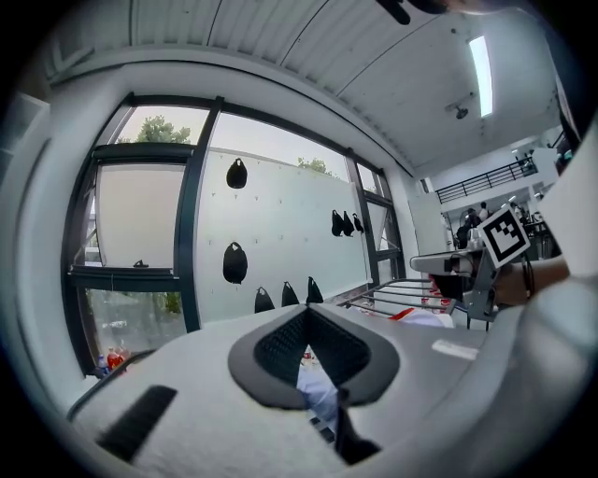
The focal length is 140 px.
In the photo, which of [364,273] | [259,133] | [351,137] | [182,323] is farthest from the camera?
[351,137]

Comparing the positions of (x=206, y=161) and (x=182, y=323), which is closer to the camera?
(x=182, y=323)

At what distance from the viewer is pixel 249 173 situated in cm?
105.0

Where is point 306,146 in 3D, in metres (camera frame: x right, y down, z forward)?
(0.049, -1.012, 1.415)

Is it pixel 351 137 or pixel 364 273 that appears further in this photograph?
pixel 351 137

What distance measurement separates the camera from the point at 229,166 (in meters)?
0.967

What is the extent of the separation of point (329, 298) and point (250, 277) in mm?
693

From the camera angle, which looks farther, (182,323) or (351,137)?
(351,137)

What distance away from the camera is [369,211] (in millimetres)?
1885

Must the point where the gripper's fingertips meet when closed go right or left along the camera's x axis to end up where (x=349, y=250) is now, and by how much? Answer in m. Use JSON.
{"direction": "right", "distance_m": 0.507}

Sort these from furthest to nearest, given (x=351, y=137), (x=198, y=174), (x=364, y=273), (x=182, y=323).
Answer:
(x=351, y=137) > (x=364, y=273) > (x=198, y=174) > (x=182, y=323)

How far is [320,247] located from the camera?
1291mm

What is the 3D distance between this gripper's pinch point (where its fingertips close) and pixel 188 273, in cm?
89.3

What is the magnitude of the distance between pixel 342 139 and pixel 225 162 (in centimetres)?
157.6

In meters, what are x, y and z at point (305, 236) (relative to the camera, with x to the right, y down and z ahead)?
(0.022, 0.001, 1.229)

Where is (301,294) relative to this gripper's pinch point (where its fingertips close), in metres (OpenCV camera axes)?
(-0.017, 0.404, 0.950)

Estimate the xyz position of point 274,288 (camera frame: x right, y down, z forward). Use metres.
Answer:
(-0.206, 0.376, 0.980)

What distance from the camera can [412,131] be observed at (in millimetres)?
1681

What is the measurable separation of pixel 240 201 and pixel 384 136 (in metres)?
2.505

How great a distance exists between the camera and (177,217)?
29.11 inches

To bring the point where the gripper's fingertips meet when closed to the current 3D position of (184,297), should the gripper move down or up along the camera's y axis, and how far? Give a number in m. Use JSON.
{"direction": "down", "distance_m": 0.291}

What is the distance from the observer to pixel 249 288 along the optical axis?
0.903m

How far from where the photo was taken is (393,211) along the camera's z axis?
2.051m

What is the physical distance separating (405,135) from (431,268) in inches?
114.93

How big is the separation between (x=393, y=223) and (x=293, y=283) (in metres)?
1.893

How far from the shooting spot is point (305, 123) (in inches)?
55.29

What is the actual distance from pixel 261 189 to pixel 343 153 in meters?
1.366
